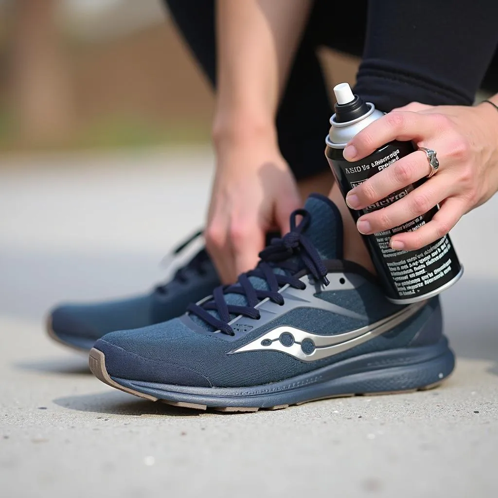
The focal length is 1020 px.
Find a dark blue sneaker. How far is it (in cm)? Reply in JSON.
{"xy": [283, 334], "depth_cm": 79.5}
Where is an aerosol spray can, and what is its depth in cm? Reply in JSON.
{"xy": [388, 261], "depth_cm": 77.6}
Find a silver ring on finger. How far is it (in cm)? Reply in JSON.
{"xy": [431, 160], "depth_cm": 74.2}
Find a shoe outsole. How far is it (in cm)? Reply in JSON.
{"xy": [108, 380], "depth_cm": 76.2}
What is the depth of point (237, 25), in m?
0.964
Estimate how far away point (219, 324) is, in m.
0.789
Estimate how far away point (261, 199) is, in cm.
90.3
